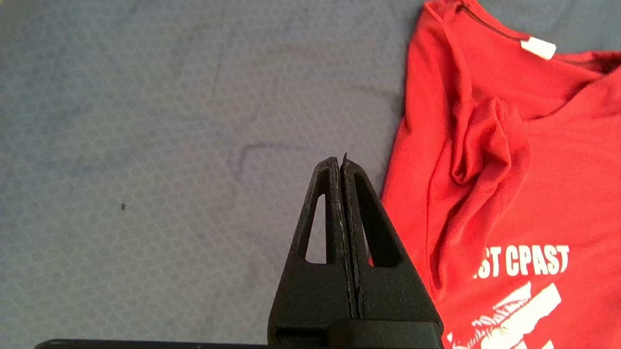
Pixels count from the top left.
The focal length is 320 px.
1. is the camera less than 460 mm away from the spot at (73, 252)
Yes.
2. Less than 120 mm from the camera: is that where the spot at (509, 194) is?
No.
3. In this picture, how far from the camera is the spot at (457, 86) in mm?
267
4. What's the front-to-back distance from the spot at (295, 285) to the spot at (542, 240), relative to the camera in mm?
232
